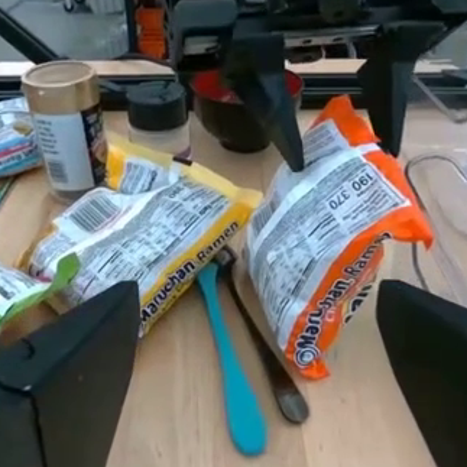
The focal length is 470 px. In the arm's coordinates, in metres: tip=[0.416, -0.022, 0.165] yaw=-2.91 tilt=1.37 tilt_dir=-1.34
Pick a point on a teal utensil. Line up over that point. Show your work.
Teal utensil: at (243, 409)
Where the gripper would land: below the image
Gap right in the image ≈ 0.006 m
Gap up in the image ≈ 0.076 m
Image right, in the arm's axes = (cos(yaw), sin(yaw)) = (cos(-2.91), sin(-2.91)) = (-0.973, -0.230)
Image up, in the arm's axes = (-sin(yaw), cos(yaw)) = (0.230, -0.973)
Move = gap right × image right + gap up × image up = 0.006 × (-0.973, -0.230) + 0.076 × (0.230, -0.973) = (0.012, -0.075) m
Goal = tip + move = (0.416, -0.022) + (0.012, -0.075) = (0.428, -0.097) m
Length of the move = √(0.012² + (-0.075)²) = 0.076 m
Lined up to begin with (within 0.02 m)? 0.076 ≥ 0.02, so no
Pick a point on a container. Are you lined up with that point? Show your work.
Container: at (60, 87)
Where the gripper would land: below the image
Gap right in the image ≈ -0.126 m
Gap up in the image ≈ 0.269 m
Image right, in the arm's axes = (cos(yaw), sin(yaw)) = (cos(-2.91), sin(-2.91)) = (-0.973, -0.230)
Image up, in the arm's axes = (-sin(yaw), cos(yaw)) = (0.230, -0.973)
Move = gap right × image right + gap up × image up = -0.126 × (-0.973, -0.230) + 0.269 × (0.230, -0.973) = (0.184, -0.233) m
Goal = tip + move = (0.416, -0.022) + (0.184, -0.233) = (0.600, -0.255) m
Length of the move = √(0.184² + (-0.233)²) = 0.297 m
Lined up (within 0.02 m)? 0.297 ≥ 0.02, so no
